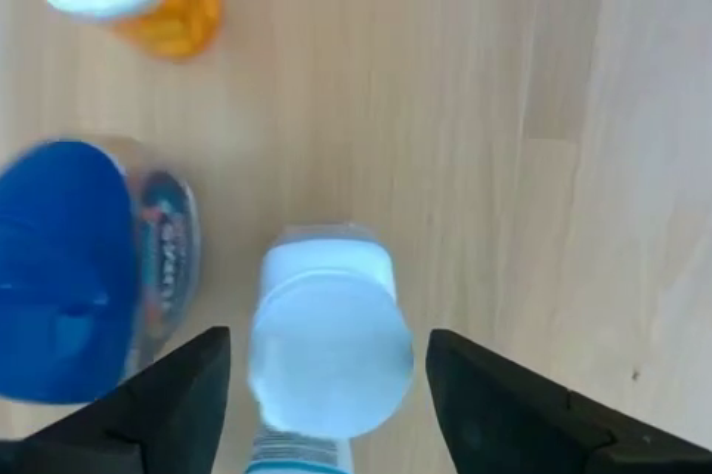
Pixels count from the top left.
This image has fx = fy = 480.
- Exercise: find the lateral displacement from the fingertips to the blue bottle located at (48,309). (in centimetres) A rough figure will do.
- Left by 6 cm.
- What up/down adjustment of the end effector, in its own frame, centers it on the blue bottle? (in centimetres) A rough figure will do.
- Up by 1 cm.
